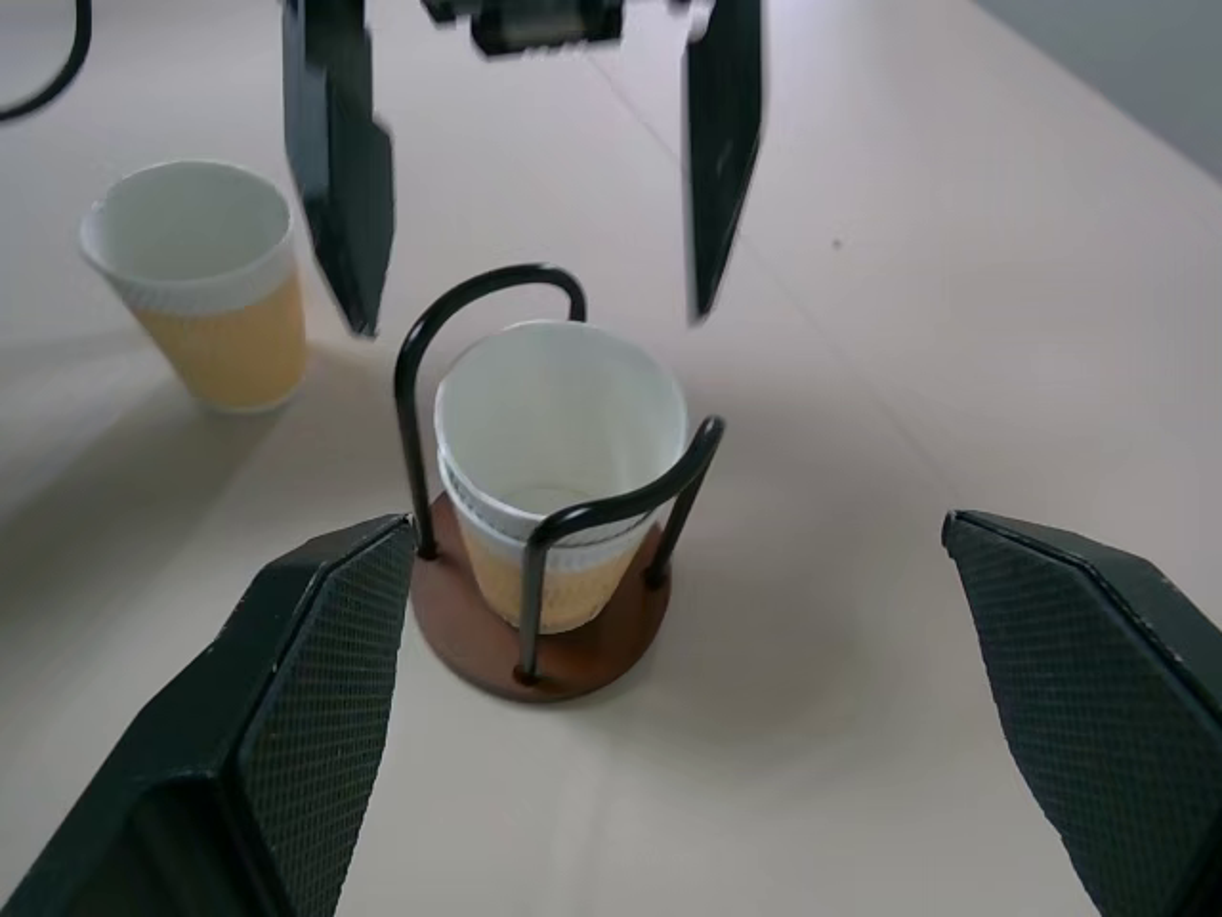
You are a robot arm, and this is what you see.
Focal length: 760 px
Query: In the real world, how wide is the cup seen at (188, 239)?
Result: 6.9 centimeters.
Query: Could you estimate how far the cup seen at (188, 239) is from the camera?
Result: 30.2 centimeters.
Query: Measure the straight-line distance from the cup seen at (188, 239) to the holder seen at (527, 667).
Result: 21.9 centimeters.
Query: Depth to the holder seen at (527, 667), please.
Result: 25.6 centimeters.
